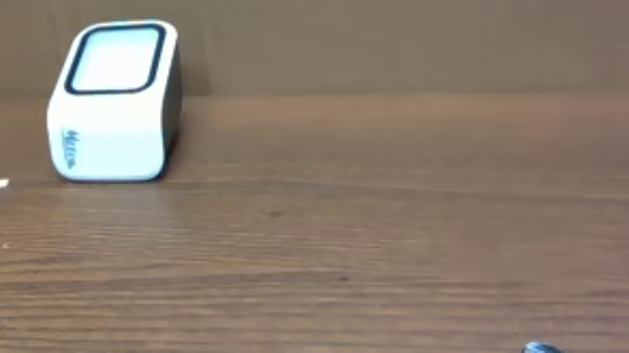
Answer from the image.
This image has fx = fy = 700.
distance camera to the spot at (193,185): 50.5 cm
relative depth the spot at (463,9) wrt the spot at (144,185): 8.7 cm
the spot at (523,229) observed depth: 44.9 cm
the spot at (469,176)–the spot at (364,285) distance: 13.9 cm
true distance the spot at (578,281) to the spot at (463,9): 26.7 cm
lens-to-spot at (469,176) distance: 50.5 cm
the spot at (578,281) range from camera: 40.7 cm
the spot at (364,285) depth from viewpoint: 40.5 cm
